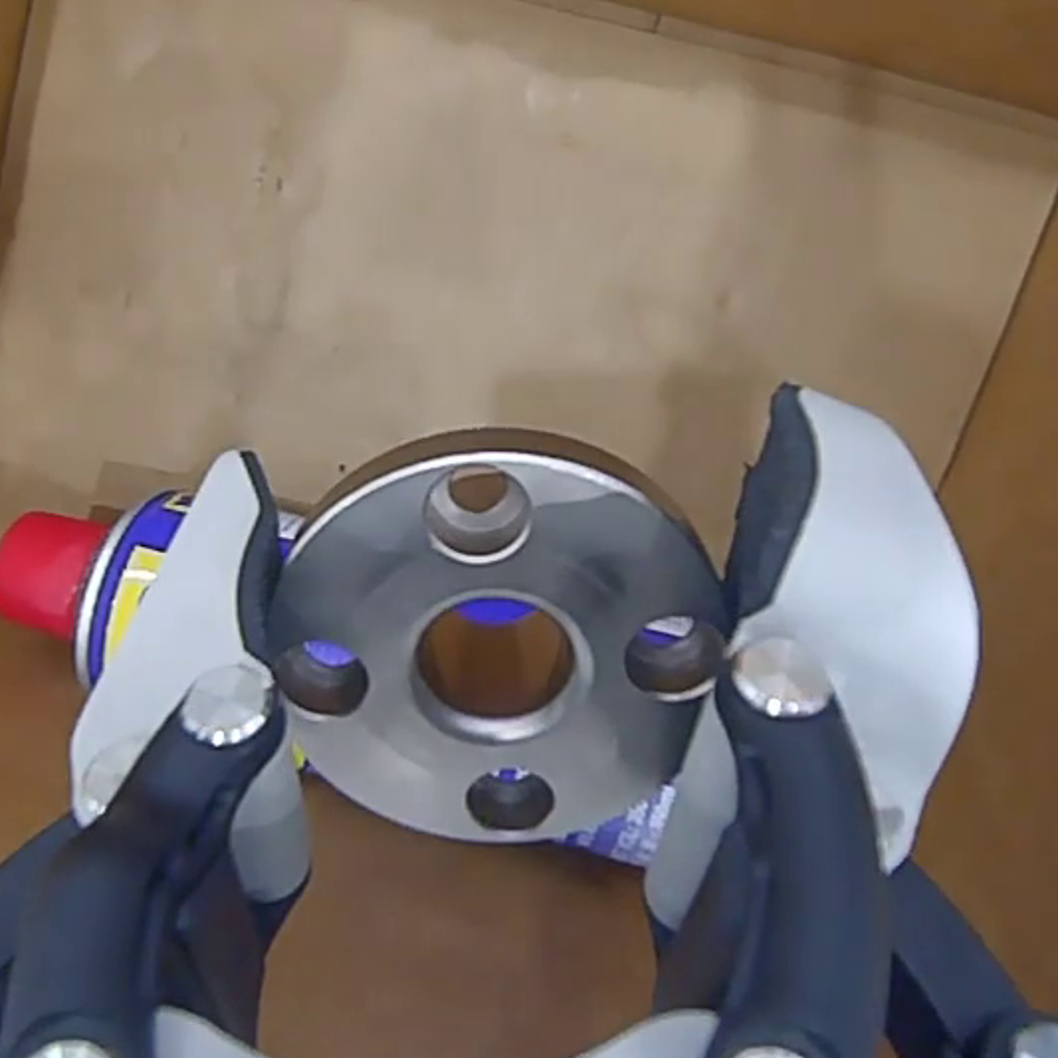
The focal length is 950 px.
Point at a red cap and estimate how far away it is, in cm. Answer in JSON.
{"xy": [40, 563], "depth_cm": 25.4}
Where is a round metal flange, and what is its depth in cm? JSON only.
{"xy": [549, 533], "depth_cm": 10.9}
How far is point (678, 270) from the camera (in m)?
0.256
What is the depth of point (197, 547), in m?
0.110
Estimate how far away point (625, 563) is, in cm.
10.9
